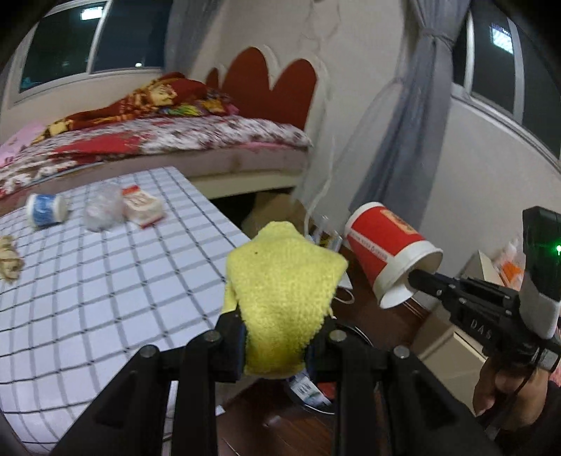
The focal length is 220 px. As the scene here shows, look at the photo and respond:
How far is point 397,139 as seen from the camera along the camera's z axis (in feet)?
1.983

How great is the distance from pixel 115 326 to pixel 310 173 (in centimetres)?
110.8

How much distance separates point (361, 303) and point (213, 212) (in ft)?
2.516

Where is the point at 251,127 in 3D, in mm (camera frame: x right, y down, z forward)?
(-91, -455, 788)

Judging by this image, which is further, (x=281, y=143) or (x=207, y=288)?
(x=281, y=143)

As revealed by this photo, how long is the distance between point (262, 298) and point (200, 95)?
152.2 centimetres

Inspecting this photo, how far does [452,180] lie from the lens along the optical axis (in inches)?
23.45

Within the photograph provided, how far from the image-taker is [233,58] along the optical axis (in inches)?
47.87

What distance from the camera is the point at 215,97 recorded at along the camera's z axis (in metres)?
1.241

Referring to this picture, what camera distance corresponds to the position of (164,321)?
187mm

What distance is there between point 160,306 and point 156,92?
1.481 metres

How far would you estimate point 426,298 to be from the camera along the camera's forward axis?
777 millimetres

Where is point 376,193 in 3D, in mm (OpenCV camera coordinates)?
(387, -173, 728)

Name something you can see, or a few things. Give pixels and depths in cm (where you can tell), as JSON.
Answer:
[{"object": "red-white packet", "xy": [142, 207], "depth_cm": 28.8}, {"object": "checkered table", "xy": [105, 281], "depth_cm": 20.3}, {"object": "beige scrap", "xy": [9, 258]}, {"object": "yellow cloth", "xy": [284, 291], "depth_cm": 9.4}, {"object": "blue-white cup", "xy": [46, 210]}, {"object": "clear plastic wad", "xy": [103, 210]}]

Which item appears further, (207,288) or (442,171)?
(442,171)

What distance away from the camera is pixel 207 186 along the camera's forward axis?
75.0 cm

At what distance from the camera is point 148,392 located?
1.82 inches

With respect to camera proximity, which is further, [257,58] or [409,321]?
[257,58]
